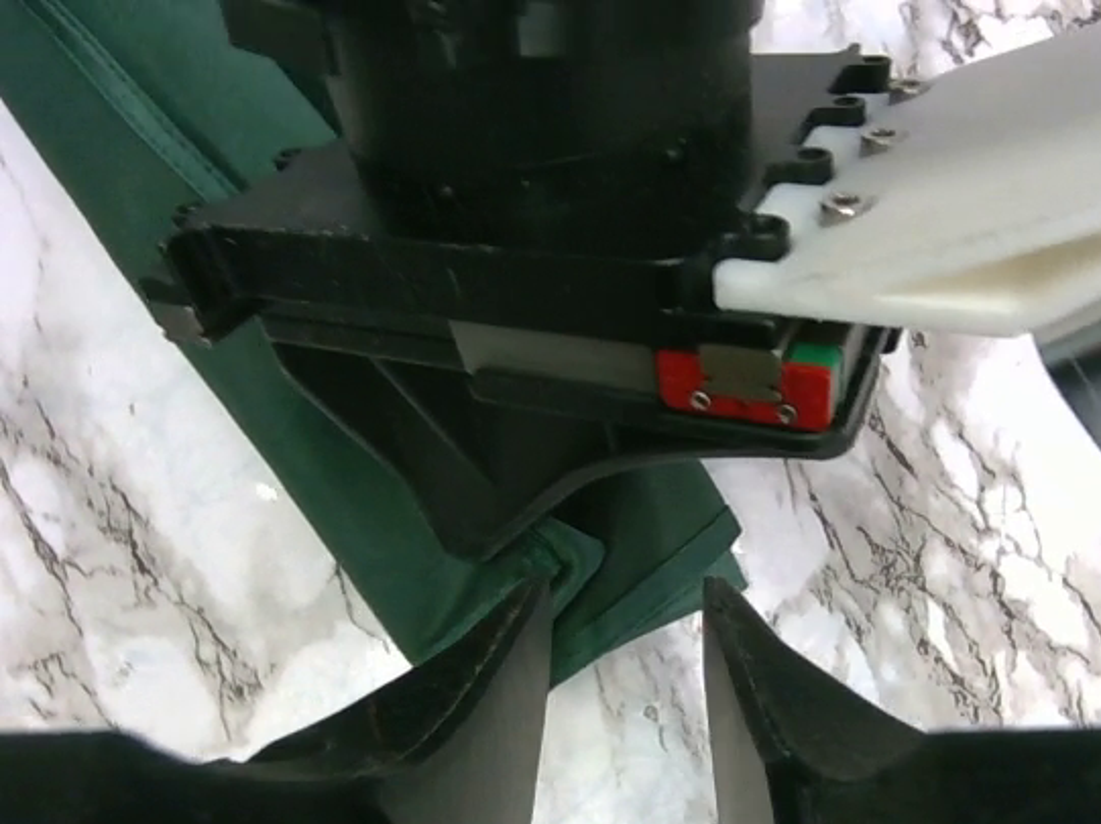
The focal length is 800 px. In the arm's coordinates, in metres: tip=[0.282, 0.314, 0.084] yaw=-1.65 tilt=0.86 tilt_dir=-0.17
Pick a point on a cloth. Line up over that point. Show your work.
Cloth: pixel (133, 66)
Going straight down, the gripper lands at: (613, 574)
Error right in the image ≈ -0.109 m
Error up in the image ≈ 0.118 m
Image right, in the arm's axes = (cos(yaw), sin(yaw)) = (cos(-1.65), sin(-1.65)) = (-0.079, -0.997)
Image up, in the arm's axes = (-sin(yaw), cos(yaw)) = (0.997, -0.079)
Move = error right × image right + error up × image up = -0.109 × (-0.079, -0.997) + 0.118 × (0.997, -0.079) = (0.126, 0.099) m
Goal = tip + move = (0.282, 0.314) + (0.126, 0.099) = (0.408, 0.413) m
Distance to move = √(0.126² + 0.099²) = 0.160 m
Already lined up (within 0.02 m)? 0.160 ≥ 0.02, so no
